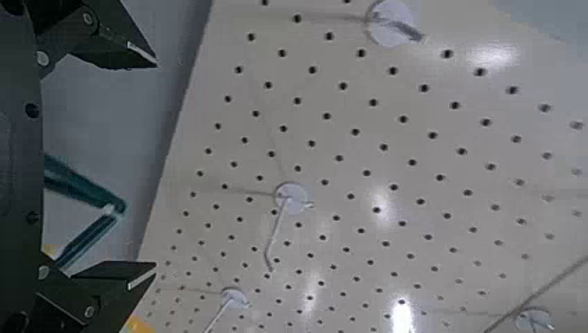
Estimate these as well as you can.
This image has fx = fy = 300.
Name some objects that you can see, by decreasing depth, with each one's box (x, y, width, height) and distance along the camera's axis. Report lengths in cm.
- white pegboard hook: [204, 287, 46, 46], 38.0 cm
- white pegboard hook: [263, 183, 52, 89], 30.2 cm
- white pegboard: [137, 0, 451, 333], 28.7 cm
- white pegboard hook: [366, 0, 60, 47], 22.4 cm

